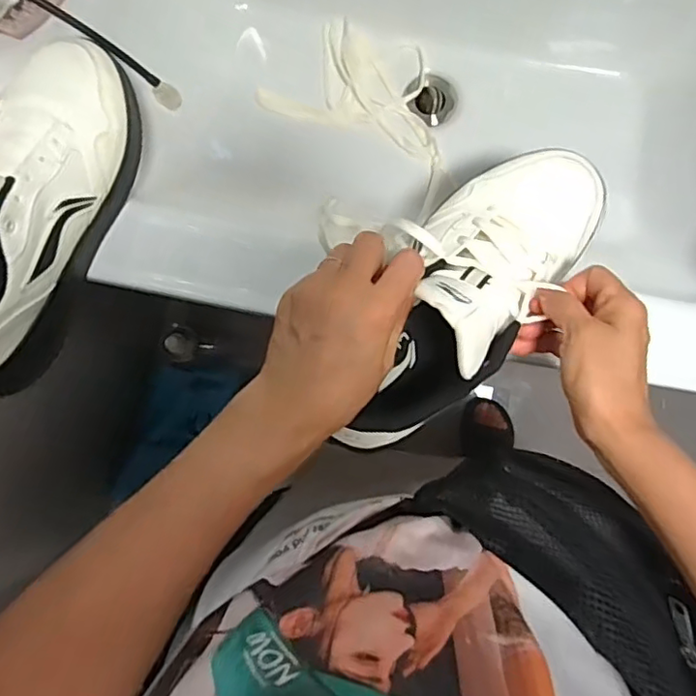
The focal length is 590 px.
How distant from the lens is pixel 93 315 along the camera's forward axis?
105.7cm

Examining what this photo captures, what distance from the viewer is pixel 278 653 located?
0.300 meters

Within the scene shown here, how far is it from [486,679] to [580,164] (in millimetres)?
336

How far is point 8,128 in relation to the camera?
0.456 meters

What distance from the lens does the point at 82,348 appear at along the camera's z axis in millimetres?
1063

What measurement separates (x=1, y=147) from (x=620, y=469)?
474 millimetres

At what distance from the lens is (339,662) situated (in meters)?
0.301

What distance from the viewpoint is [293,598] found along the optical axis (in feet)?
1.094

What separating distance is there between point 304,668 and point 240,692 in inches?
1.18

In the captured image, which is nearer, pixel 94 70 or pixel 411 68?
pixel 94 70

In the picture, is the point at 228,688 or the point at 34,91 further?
the point at 34,91

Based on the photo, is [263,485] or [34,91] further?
[34,91]

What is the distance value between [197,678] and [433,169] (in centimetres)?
47.1

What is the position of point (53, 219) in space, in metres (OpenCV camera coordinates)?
(-0.209, -0.099, 0.449)

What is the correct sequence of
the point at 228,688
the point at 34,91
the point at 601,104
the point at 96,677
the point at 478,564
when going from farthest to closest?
the point at 601,104
the point at 34,91
the point at 478,564
the point at 96,677
the point at 228,688

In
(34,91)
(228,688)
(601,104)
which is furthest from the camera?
(601,104)

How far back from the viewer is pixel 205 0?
1.935ft

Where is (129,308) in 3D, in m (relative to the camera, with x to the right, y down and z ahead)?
(-0.375, -0.086, 1.108)

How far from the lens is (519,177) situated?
16.73 inches

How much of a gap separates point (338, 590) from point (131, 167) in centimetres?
36.8

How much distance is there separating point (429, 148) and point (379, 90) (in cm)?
8.9

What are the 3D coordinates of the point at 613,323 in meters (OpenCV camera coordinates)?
(0.161, -0.017, 0.344)

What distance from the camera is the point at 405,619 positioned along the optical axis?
1.051 feet
